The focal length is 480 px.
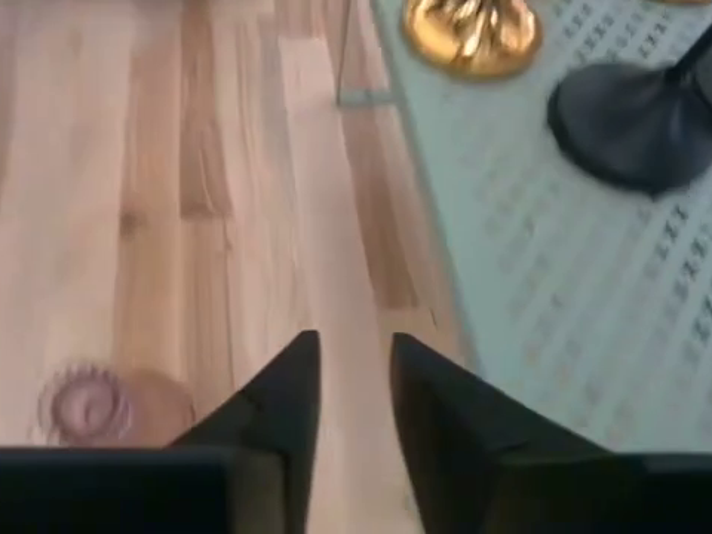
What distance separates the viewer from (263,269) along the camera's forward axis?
1.097 ft

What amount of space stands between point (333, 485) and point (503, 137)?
21.1cm

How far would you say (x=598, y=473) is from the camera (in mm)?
41

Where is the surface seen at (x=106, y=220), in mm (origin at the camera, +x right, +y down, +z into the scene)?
(-182, -34, 334)

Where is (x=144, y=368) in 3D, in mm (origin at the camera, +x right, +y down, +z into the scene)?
(-135, 65, 295)

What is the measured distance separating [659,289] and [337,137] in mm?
267

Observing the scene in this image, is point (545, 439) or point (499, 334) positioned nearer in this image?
point (545, 439)

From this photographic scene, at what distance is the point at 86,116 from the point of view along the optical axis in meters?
0.37

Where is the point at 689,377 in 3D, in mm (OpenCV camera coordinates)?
(111, 37, 171)

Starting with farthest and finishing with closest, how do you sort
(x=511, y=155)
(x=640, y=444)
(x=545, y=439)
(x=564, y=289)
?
(x=511, y=155) → (x=564, y=289) → (x=640, y=444) → (x=545, y=439)

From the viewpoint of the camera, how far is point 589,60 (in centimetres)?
23.6

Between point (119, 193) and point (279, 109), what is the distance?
0.15 m

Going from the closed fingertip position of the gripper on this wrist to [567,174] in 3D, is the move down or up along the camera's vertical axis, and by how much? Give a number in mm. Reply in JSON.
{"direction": "up", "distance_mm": 57}

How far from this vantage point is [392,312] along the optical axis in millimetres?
333

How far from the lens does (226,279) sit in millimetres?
327

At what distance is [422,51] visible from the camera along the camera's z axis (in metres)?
0.22

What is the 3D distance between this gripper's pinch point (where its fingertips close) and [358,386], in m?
0.21

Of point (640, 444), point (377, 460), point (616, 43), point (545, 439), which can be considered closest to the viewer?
point (545, 439)

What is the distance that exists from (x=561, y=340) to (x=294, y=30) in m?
0.38

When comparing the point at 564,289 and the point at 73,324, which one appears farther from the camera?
the point at 73,324

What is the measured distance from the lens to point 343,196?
0.37 metres

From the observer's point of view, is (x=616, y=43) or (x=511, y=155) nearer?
(x=511, y=155)

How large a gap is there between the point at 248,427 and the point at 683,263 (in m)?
0.19

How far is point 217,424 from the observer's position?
0.207 feet

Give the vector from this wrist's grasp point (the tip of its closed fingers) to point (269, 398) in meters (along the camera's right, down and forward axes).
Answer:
(-0.013, 0.001, -0.038)

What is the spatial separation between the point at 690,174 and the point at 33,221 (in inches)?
15.23

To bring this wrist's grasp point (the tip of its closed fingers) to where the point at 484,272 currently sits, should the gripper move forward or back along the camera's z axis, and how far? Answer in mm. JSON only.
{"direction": "forward", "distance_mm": 69}
